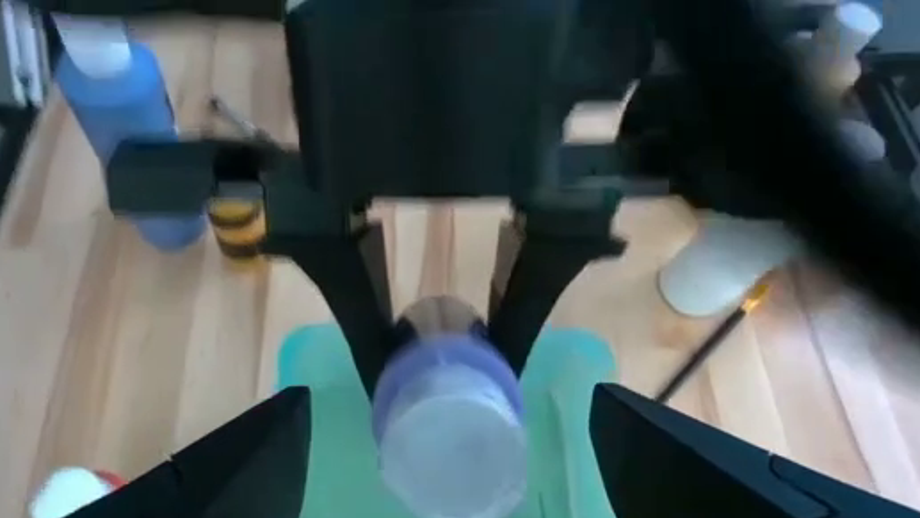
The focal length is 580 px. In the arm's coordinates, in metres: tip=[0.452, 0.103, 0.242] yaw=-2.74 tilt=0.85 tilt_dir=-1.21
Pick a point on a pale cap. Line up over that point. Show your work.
Pale cap: pixel (452, 442)
Going straight down, the gripper lands at: (466, 414)
Error right in the image: about -0.003 m
Error up in the image: about -0.006 m
Image right, in the arm's axes = (cos(yaw), sin(yaw)) = (cos(-2.74), sin(-2.74)) = (-0.920, -0.391)
Image up, in the arm's axes = (-sin(yaw), cos(yaw)) = (0.391, -0.920)
Move = error right * image right + error up * image up = -0.003 * (-0.920, -0.391) + (-0.006) * (0.391, -0.920) = (0.000, 0.007) m
New position = tip + move = (0.452, 0.103) + (0.000, 0.007) = (0.452, 0.110) m
Distance to move = sqrt(0.000^2 + 0.007^2) = 0.007 m
Lined up before the move (within 0.02 m)? 0.007 < 0.02, so yes
